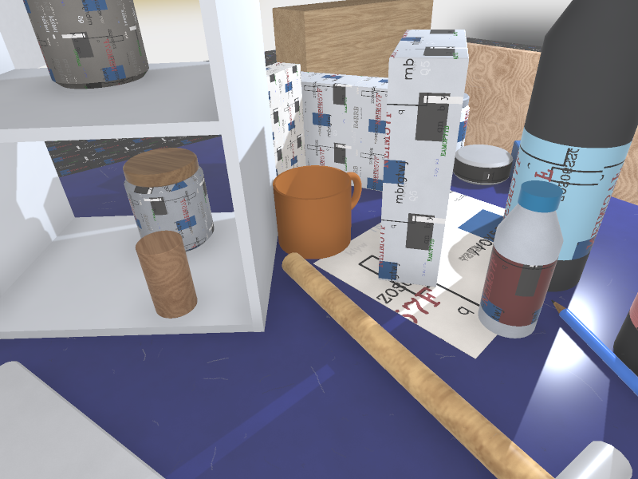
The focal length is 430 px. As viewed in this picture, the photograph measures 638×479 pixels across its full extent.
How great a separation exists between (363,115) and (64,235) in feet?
1.393

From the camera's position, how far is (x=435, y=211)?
407 mm

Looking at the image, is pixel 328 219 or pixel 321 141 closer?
pixel 328 219

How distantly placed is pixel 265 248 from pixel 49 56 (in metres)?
0.257

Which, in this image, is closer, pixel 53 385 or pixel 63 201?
pixel 53 385

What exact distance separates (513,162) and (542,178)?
28.3 cm

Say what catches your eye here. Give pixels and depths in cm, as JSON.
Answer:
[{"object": "mug", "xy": [315, 216], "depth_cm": 47.3}, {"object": "cylinder", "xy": [167, 273], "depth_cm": 38.8}, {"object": "box", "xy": [420, 151], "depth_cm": 37.9}, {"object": "bottle", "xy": [522, 262], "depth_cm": 34.7}]

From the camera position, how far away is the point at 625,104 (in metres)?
0.338

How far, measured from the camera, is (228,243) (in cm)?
52.4

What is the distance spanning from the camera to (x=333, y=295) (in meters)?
0.412

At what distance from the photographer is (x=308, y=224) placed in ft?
1.572

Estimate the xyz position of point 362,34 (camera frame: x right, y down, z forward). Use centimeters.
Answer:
(22.2, -104.4, 219.2)

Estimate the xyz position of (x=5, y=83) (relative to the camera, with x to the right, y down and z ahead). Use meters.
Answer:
(-0.310, -0.154, 0.425)

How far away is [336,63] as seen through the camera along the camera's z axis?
2.172 meters

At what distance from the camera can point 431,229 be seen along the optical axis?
1.373 feet

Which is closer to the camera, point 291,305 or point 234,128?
point 234,128

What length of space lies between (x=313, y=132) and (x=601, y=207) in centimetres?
39.1

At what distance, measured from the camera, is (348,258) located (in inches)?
19.85
